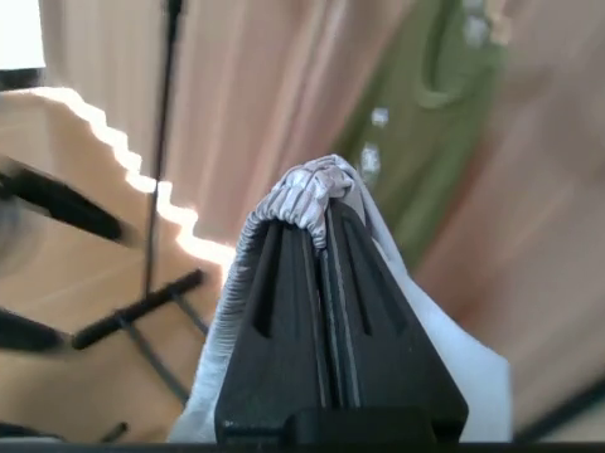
Camera distance of the surface at [46, 418]? No need to be exact.
Answer:
Looks like 81 centimetres.
What distance is the surface at [131, 407] from the camera at? No need to be exact.
Answer:
86 centimetres from the camera.
Where along the depth axis is the surface at [119, 335], counting from the camera? No need to be exact.
Answer:
95 centimetres from the camera.
For this image, is the surface at [469, 208] less than 30 centimetres away from the camera?
Answer:
No
From the camera, how far is the surface at [528, 29]? No need to be exact.
Answer:
Roughly 50 centimetres from the viewpoint.
Depth reading at the surface at [38, 156]? No need to be exact.
Answer:
That's 124 centimetres.
How far is the surface at [537, 149] from where the picture was taken? No need to be exact.
Answer:
Estimated at 55 centimetres.
